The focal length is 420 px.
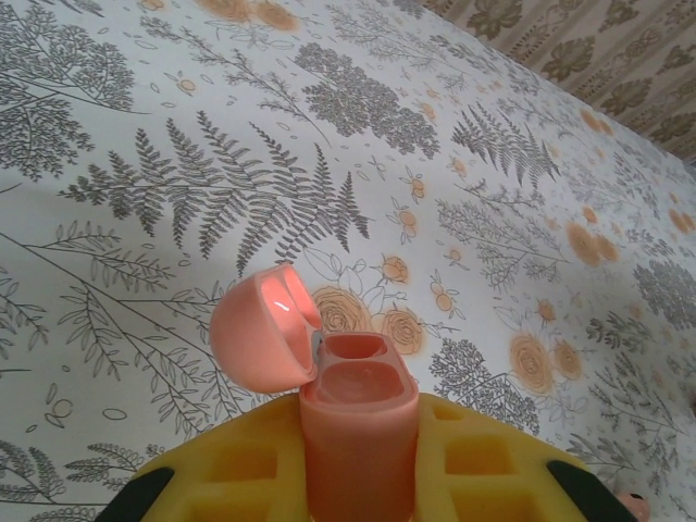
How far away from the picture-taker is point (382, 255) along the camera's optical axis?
0.260 metres

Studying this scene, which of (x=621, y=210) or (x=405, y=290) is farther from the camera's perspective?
(x=621, y=210)

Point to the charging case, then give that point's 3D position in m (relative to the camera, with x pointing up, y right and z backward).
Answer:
[357, 407], at (-0.023, 0.001, -0.067)

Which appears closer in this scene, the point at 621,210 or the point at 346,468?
the point at 346,468

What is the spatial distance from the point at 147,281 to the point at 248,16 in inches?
8.56

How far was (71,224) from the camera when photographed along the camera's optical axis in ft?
0.579

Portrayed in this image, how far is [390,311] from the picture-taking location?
0.243 metres

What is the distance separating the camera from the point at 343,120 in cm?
30.0

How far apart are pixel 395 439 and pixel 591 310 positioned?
0.348m

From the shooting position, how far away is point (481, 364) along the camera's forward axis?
0.855 ft

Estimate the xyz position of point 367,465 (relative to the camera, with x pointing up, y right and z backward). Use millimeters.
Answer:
(-32, 2, -66)

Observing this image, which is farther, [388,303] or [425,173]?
[425,173]

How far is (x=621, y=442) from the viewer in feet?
0.972

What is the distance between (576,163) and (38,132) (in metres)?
0.496

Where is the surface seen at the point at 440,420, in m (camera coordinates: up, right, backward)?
(-0.028, 0.016, -0.075)

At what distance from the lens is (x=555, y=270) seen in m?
0.354

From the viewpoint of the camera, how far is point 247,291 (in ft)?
0.229

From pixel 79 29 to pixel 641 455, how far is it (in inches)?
17.51
